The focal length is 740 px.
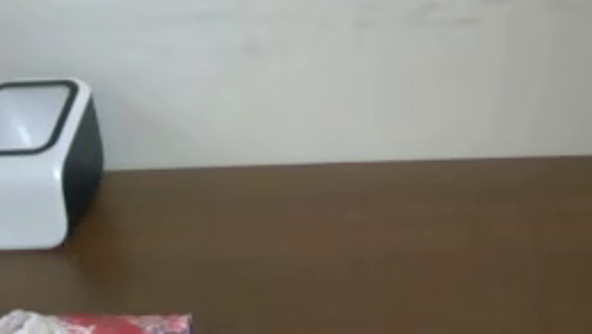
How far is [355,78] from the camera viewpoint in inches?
23.91

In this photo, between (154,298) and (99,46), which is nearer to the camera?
(154,298)

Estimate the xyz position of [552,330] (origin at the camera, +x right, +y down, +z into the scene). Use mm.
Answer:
(141, 90, 395)

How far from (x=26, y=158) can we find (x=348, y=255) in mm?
230

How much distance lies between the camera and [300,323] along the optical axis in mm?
423

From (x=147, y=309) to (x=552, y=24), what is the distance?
1.214 ft

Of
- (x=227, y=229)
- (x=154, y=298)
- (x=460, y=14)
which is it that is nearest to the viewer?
(x=154, y=298)

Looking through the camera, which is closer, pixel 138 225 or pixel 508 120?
pixel 138 225

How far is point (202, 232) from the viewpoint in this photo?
1.762ft

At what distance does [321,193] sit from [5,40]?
0.933 ft

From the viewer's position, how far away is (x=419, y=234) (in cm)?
50.8

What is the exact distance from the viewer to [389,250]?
49.1 cm

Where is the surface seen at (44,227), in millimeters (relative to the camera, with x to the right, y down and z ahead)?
(-174, 43, 524)

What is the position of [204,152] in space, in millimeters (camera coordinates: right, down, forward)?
(-77, -11, 646)

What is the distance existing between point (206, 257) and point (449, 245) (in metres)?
0.16

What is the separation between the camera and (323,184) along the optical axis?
59.7 centimetres

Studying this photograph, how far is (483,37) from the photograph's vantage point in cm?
58.5

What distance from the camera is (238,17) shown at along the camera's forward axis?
1.960 feet

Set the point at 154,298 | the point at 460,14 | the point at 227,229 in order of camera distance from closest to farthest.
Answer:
the point at 154,298
the point at 227,229
the point at 460,14

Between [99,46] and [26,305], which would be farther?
[99,46]

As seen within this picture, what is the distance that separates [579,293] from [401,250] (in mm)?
118

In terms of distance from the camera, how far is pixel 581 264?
1.496ft

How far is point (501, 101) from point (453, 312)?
0.24 metres
